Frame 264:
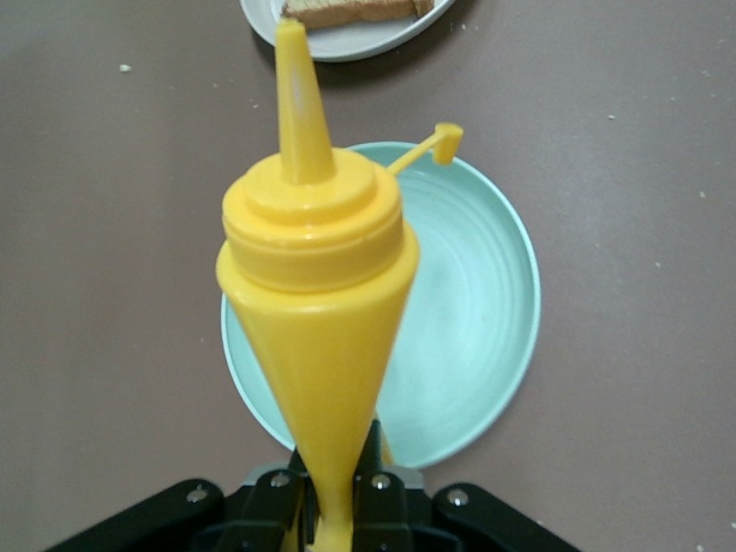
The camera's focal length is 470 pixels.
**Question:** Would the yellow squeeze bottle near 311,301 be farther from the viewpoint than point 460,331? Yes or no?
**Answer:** no

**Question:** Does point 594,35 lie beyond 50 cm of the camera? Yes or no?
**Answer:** no

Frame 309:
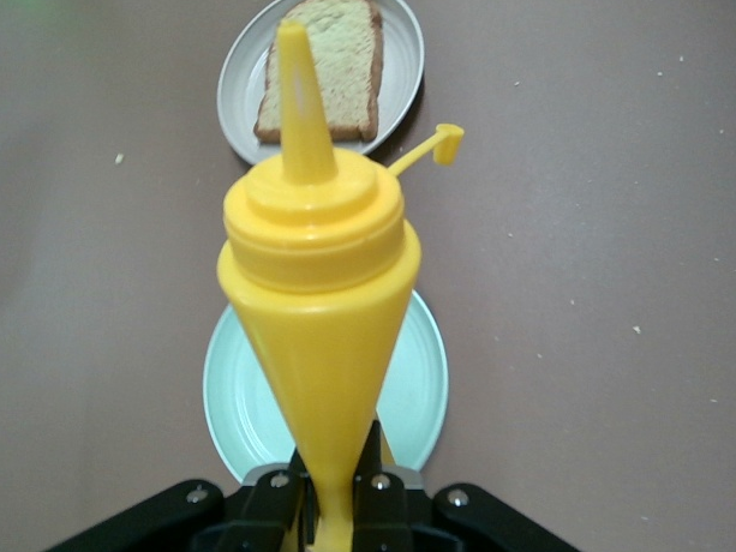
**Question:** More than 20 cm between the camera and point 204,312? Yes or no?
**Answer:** yes

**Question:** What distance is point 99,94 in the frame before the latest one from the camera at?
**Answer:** 42.3 cm

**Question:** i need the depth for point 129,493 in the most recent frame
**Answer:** 39.9 cm

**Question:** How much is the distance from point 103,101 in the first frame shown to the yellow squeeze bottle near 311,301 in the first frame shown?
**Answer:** 43.9 cm

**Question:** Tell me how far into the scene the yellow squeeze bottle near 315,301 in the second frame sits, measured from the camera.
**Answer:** 8.1 cm

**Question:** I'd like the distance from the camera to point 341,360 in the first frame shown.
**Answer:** 8.7 cm

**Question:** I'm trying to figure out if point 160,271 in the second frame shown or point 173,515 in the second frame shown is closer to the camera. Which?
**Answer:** point 173,515 in the second frame shown

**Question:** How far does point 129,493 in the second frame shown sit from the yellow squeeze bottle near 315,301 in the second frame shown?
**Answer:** 41.6 cm

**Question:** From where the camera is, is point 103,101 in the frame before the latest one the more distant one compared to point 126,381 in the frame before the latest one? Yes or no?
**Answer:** yes

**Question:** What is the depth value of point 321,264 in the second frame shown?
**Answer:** 7.9 cm

